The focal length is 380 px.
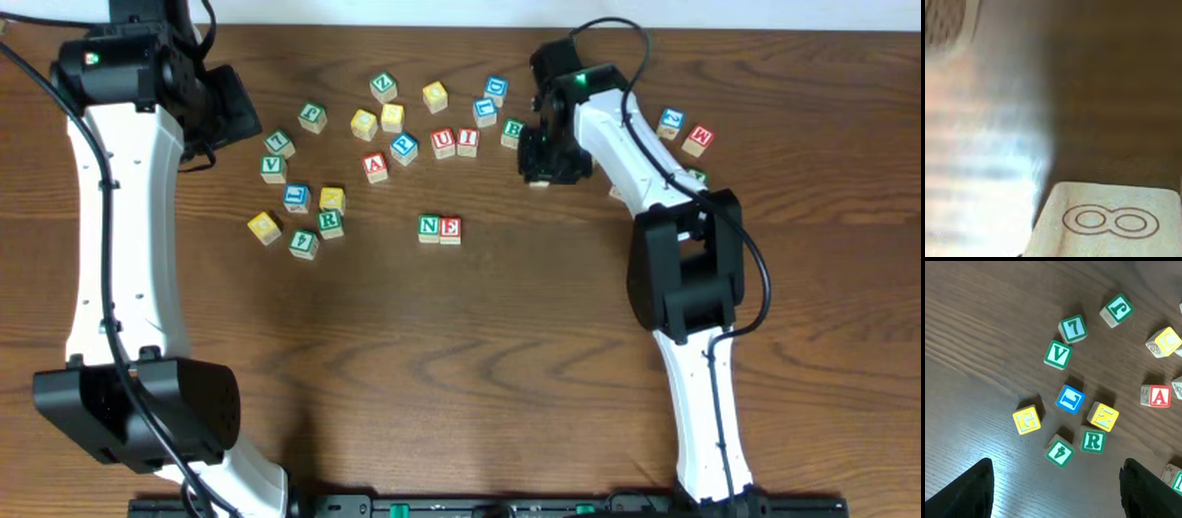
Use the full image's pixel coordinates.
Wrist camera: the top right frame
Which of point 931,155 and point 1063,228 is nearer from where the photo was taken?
point 1063,228

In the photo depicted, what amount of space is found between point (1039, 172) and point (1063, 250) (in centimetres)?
2.6

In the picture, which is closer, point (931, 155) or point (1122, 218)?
point (1122, 218)

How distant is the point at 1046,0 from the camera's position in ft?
0.25

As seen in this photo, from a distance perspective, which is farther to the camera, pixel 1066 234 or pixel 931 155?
pixel 931 155

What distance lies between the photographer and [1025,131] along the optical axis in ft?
0.29

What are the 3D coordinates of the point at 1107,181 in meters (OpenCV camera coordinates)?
(0.013, 0.012, 0.088)

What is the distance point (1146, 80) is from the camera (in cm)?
7.8

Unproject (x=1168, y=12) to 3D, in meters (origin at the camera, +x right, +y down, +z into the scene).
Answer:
(0.022, -0.023, 0.072)

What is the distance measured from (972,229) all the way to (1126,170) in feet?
0.15

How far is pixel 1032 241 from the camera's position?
7.3cm

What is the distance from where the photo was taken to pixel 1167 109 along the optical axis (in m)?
0.08

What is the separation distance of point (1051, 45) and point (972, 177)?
1.53 inches

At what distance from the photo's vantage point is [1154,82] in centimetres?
7.8

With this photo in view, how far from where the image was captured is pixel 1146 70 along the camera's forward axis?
77mm

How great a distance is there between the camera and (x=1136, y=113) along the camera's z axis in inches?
3.18

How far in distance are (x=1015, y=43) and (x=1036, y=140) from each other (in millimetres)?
22
